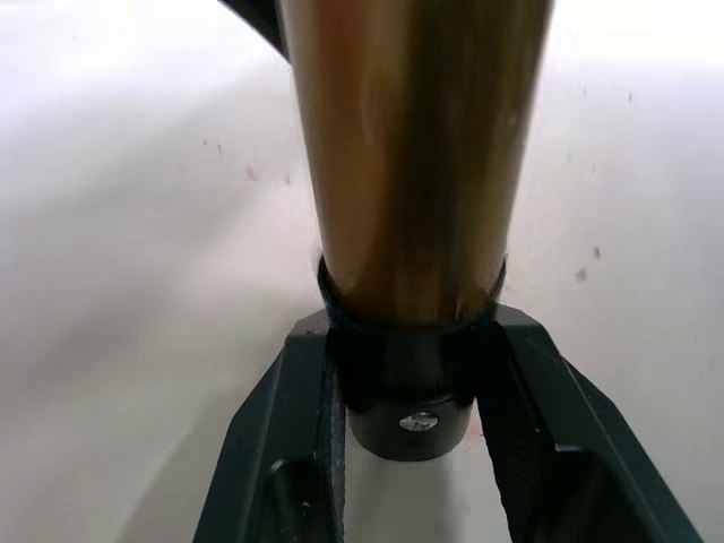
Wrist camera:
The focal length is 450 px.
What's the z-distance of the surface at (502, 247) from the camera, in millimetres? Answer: 65 millimetres
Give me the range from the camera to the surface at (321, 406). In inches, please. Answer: 2.4 inches
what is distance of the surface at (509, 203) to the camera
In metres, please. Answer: 0.061 metres
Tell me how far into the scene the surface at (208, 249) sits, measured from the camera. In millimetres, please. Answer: 139 millimetres
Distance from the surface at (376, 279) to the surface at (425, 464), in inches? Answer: 2.0 inches
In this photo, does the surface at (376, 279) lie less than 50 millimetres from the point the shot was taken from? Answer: No
